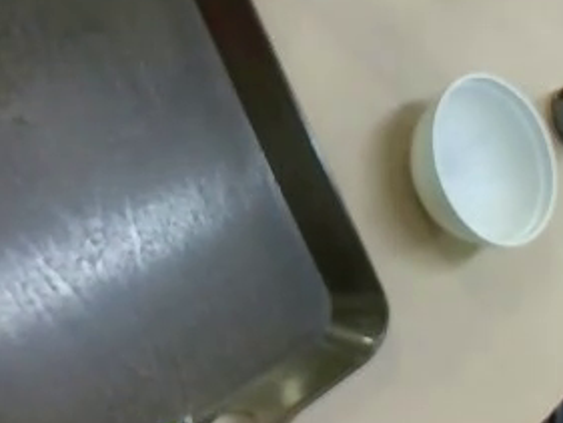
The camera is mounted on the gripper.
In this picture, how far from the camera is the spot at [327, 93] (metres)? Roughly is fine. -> 0.44
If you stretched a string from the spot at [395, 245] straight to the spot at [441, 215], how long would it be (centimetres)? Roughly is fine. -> 4
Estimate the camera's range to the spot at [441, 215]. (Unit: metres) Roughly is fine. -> 0.43
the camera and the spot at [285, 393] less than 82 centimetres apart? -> Yes
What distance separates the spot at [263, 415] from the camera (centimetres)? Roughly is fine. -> 36
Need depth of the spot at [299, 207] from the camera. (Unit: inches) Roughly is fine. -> 16
